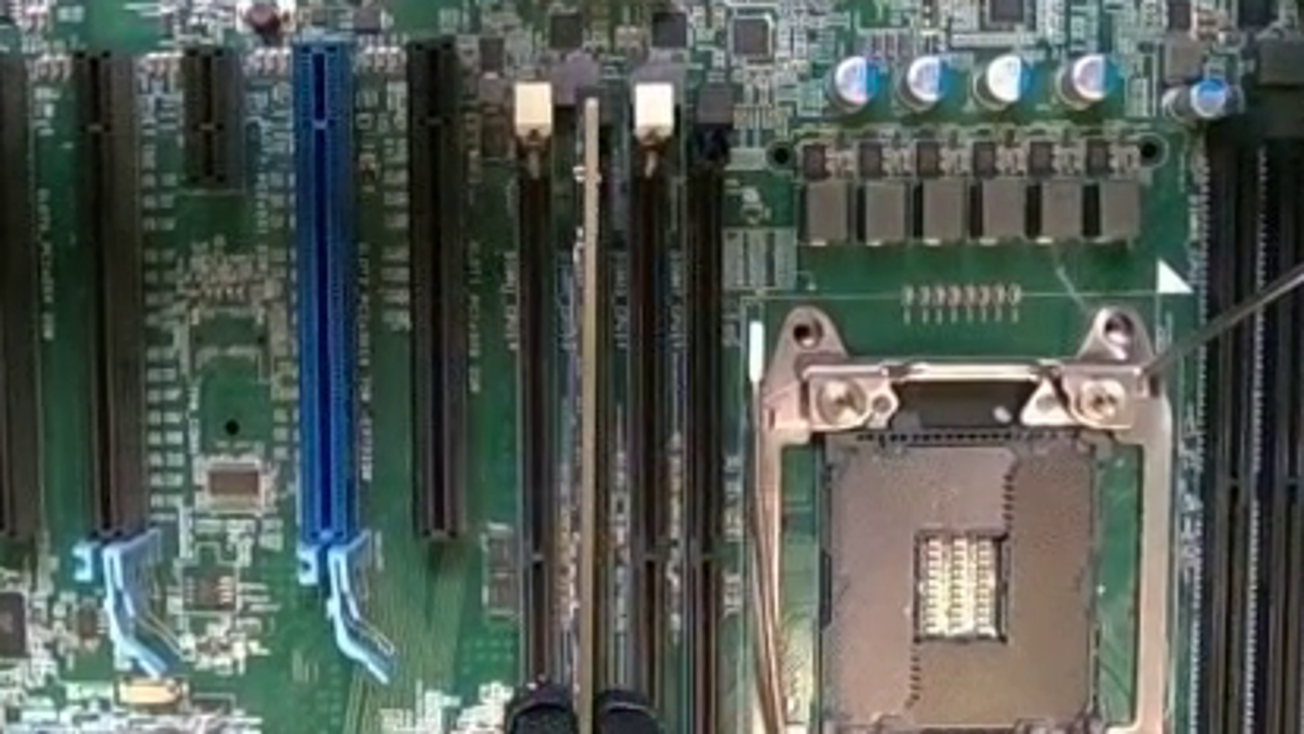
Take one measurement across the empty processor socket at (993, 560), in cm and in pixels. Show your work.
Real size ≈ 7.3 cm
Edge pixels: (760, 560), (1160, 560)
Apparent size = 1160 - 760 = 400 px
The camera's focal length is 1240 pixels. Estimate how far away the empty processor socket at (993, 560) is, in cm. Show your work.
Distance = focal length * real size / apparent size = 1240 * 7.3 / 400 = 22.6 cm
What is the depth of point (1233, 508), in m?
0.222
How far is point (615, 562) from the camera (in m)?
0.230
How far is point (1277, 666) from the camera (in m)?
0.222
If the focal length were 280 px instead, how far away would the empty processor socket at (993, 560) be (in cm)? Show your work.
Distance = focal length * real size / apparent size = 280 * 7.3 / 400 = 5.1 cm
